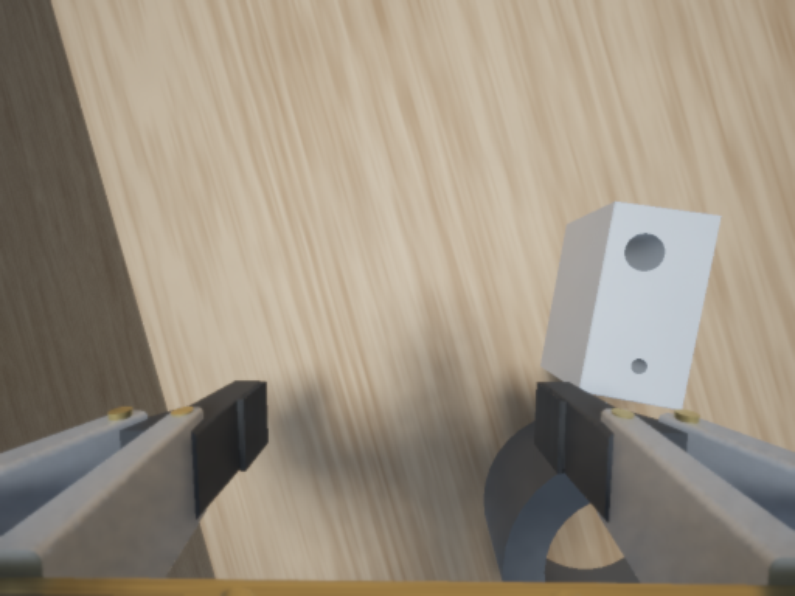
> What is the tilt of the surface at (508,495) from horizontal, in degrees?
90
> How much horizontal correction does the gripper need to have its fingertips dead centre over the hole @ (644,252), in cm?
11.7
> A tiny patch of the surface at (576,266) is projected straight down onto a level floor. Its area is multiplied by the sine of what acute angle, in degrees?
0
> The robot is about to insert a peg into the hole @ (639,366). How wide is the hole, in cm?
0.7
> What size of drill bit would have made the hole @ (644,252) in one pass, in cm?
1.6
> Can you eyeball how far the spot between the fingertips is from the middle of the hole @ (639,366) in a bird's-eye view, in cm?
10.1
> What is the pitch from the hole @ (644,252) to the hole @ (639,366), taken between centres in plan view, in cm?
4.9
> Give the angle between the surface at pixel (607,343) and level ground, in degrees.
0
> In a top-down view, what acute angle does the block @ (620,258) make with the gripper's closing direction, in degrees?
80
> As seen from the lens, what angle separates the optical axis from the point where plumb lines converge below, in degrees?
5
